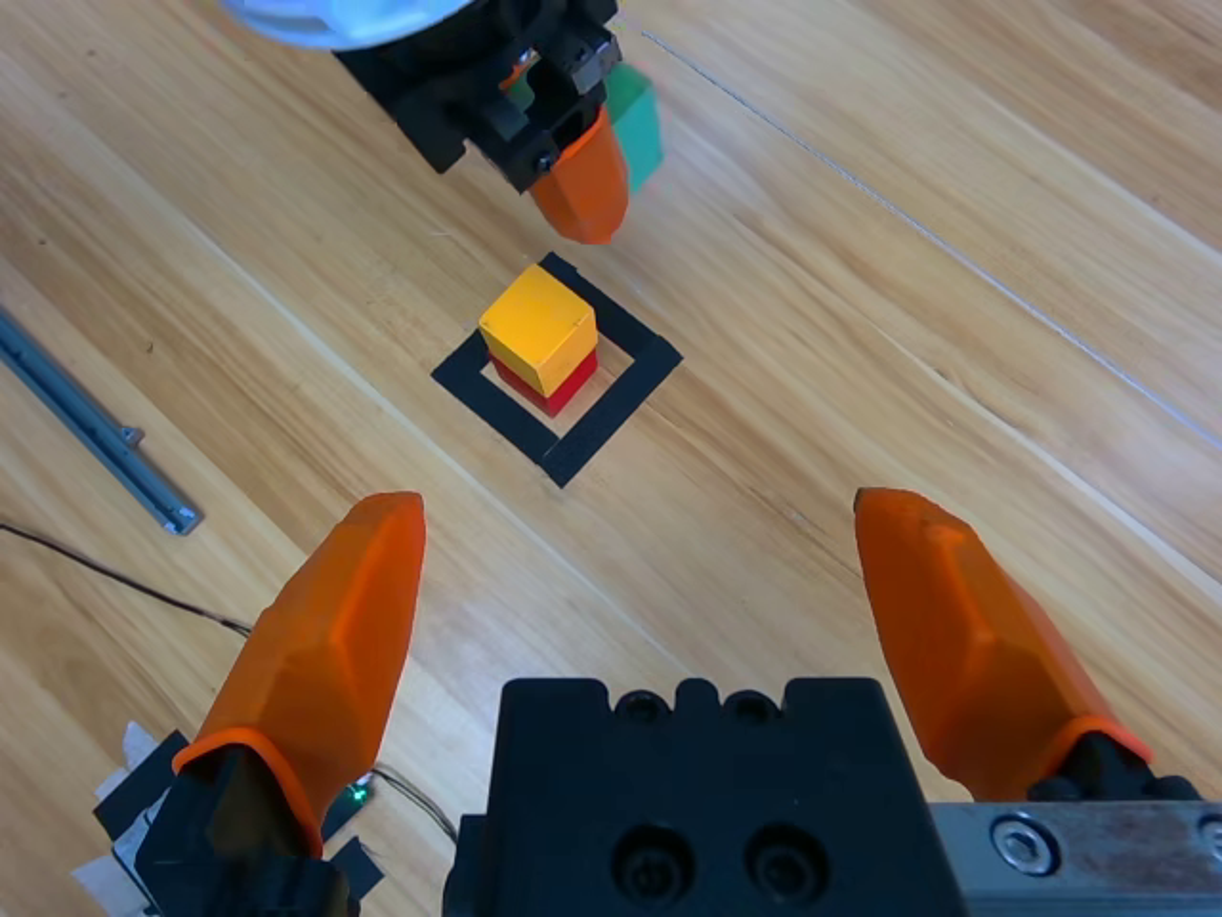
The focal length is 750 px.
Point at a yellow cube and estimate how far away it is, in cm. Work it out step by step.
Position in the image: (541, 333)
Endpoints: (502, 294), (578, 364)
Span in pixels = √((578 − 502)² + (364 − 294)²) = 103 px
Real span ≈ 5.0 cm
Distance from the camera = focal length × real span ÷ span in pixels = 750 × 5.0 ÷ 103 = 36.4 cm
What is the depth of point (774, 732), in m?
0.078
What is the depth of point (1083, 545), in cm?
39.8
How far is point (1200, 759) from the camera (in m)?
0.373
